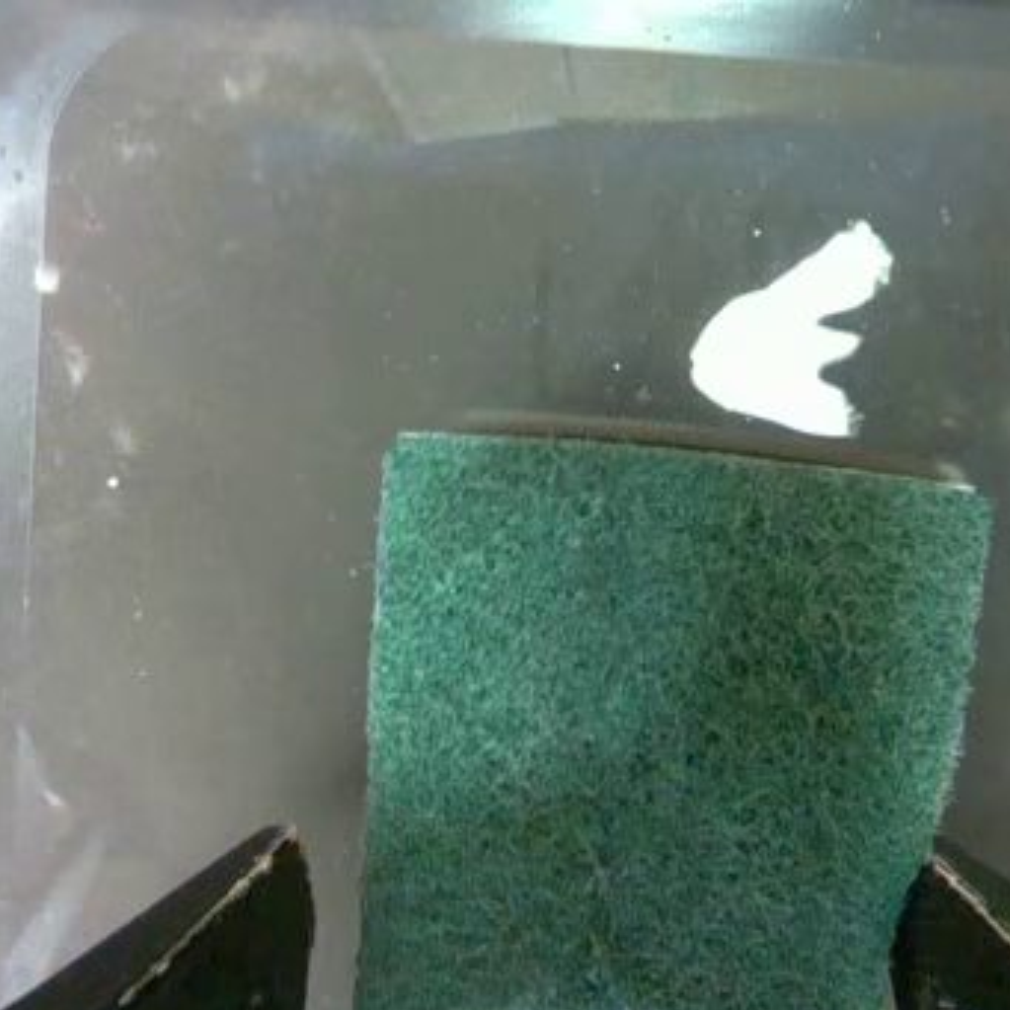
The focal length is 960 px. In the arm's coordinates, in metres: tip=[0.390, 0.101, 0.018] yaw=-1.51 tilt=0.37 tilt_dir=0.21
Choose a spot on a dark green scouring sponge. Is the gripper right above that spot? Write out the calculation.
Dark green scouring sponge: pixel (673, 620)
Going straight down, the gripper lands at: (593, 882)
Error right in the picture ≈ 0.008 m
Error up in the picture ≈ 0.028 m
Picture right, in the arm's axes = (cos(yaw), sin(yaw)) = (cos(-1.51), sin(-1.51)) = (0.061, -0.998)
Picture up, in the arm's axes = (-sin(yaw), cos(yaw)) = (0.998, 0.061)
Move = error right · picture right + error up · picture up = 0.008 · (0.061, -0.998) + 0.028 · (0.998, 0.061) = (0.028, -0.006) m
Target = tip + move = (0.390, 0.101) + (0.028, -0.006) = (0.418, 0.095) m
Length of the move = √(0.028² + (-0.006)²) = 0.029 m
Lined up (within 0.02 m)? 0.029 ≥ 0.02, so no
